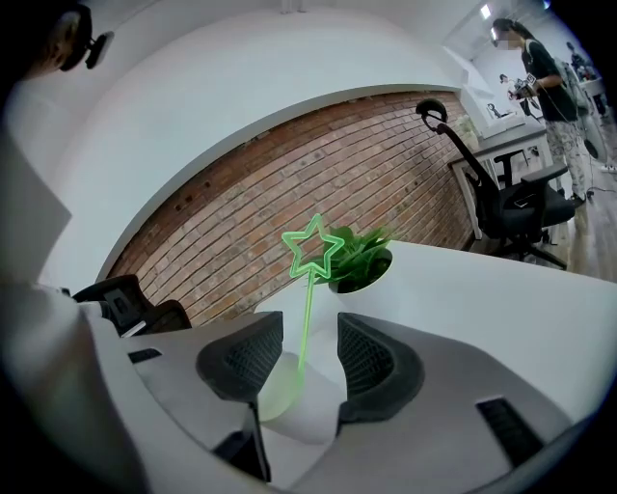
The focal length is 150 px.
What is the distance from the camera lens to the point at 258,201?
649 millimetres

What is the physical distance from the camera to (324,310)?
1.150 feet

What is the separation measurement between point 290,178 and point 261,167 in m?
0.154

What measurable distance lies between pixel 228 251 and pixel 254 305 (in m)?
0.293

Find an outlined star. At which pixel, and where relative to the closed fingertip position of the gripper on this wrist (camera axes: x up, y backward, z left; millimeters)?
[313,248], offset (25, -591, -22)

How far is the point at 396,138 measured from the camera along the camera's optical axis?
0.752m

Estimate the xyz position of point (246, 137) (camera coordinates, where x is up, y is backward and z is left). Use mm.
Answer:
(485, -555, 297)

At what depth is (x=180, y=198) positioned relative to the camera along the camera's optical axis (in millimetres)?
580

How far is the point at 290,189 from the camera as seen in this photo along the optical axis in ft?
2.194

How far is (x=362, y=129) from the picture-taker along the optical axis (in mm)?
712

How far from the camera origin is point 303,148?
66.6 cm

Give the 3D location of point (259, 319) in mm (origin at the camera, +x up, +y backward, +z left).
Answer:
(-50, -85, 33)

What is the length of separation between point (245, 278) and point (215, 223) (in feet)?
0.985

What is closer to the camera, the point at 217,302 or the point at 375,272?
the point at 375,272

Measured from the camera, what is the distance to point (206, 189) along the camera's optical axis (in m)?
0.603

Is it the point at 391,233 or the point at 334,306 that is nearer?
the point at 334,306

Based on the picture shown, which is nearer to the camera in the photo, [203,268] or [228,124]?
[228,124]

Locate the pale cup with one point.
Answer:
(288, 392)

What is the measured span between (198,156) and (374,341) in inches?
30.10
